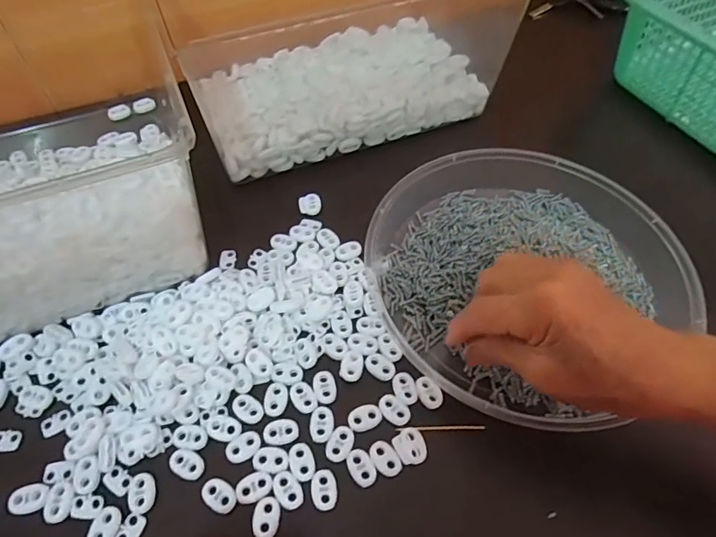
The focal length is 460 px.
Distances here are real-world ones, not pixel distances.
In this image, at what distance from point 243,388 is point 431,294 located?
0.153m

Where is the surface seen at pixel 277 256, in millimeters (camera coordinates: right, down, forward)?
(-67, -10, 380)

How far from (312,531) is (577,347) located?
0.183 meters

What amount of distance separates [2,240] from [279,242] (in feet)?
0.626

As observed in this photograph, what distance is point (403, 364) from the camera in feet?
1.077

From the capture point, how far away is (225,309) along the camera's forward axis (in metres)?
0.338

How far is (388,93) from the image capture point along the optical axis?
0.438 meters

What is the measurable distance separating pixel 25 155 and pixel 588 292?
1.650ft

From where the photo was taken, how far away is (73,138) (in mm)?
464

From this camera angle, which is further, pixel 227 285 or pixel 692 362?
pixel 227 285

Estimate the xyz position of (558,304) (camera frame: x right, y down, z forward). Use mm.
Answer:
(98, 17, 230)

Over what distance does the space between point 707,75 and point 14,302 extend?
58.8 cm

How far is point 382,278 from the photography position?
0.368 m

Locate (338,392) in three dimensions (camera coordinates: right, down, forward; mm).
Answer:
(-14, 85, 318)

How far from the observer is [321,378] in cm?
32.2

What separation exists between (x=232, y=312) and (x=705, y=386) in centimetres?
28.1

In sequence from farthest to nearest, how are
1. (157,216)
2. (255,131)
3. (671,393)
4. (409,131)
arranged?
(409,131)
(255,131)
(157,216)
(671,393)

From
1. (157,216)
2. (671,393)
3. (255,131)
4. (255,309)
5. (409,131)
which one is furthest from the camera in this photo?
(409,131)

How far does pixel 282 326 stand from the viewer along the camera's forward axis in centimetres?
33.9

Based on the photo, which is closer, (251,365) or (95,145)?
(251,365)

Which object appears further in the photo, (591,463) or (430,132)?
(430,132)

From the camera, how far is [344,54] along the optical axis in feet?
1.609

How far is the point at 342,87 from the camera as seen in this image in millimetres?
443
